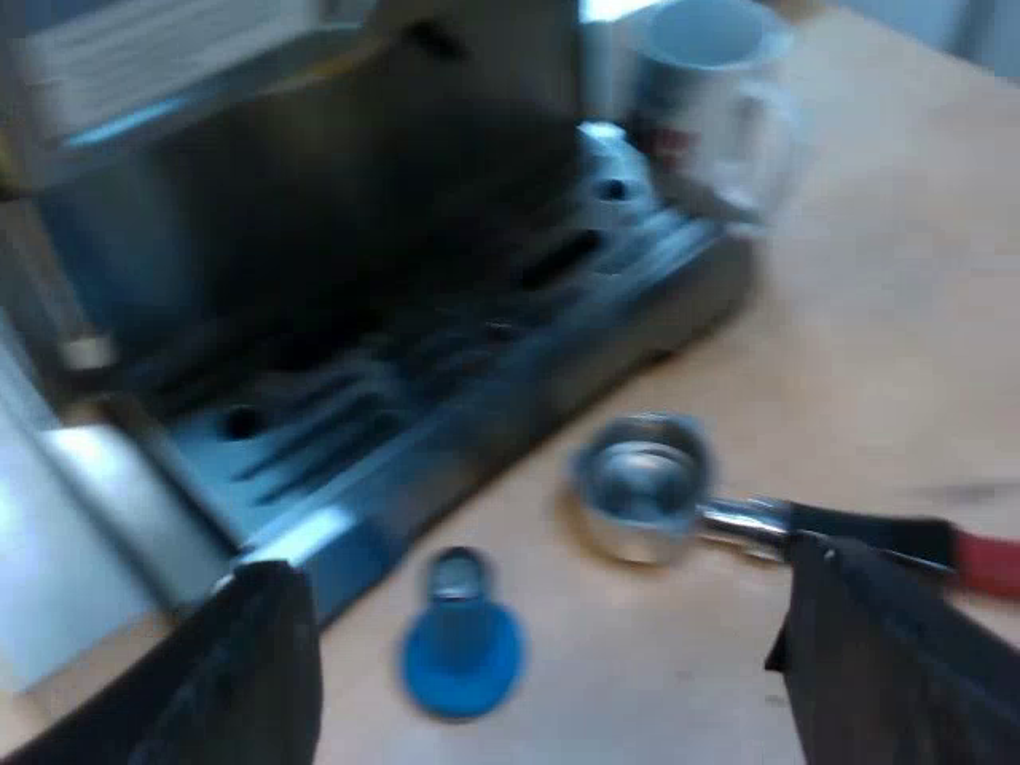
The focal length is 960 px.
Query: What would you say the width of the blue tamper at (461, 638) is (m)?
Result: 0.047 metres
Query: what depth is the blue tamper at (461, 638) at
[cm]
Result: 35.1 centimetres
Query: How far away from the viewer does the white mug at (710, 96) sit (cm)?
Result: 51.2 centimetres
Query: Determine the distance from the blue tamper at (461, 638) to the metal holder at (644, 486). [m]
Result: 0.117 metres
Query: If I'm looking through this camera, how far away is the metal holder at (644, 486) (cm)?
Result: 42.5 centimetres
